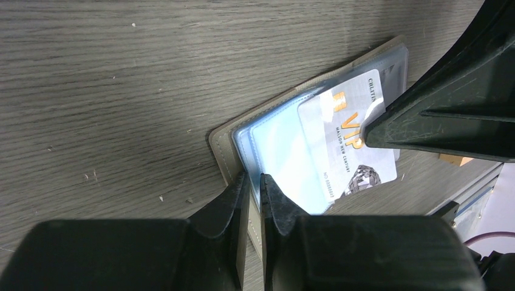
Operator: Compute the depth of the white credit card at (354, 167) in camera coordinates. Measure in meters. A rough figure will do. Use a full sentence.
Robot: The estimated depth of the white credit card at (354, 167) from the camera is 0.18m.
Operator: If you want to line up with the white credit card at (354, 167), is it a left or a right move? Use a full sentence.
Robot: In this image, the white credit card at (354, 167) sits on the gripper's right.
